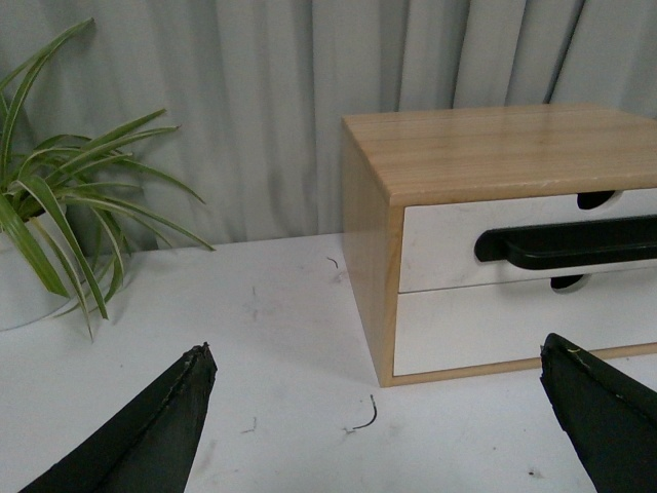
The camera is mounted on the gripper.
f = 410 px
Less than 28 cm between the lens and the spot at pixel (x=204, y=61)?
nope
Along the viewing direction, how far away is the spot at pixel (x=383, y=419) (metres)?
Somewhere near 0.376 m.
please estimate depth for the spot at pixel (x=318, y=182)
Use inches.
That's 24.5 in.
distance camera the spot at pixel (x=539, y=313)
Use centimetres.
That's 37.6 cm.
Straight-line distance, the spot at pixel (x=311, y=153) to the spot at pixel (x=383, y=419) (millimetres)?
Looks like 383 mm.
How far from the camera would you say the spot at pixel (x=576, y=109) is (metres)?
The camera is 0.506 m from the spot at pixel (x=576, y=109).
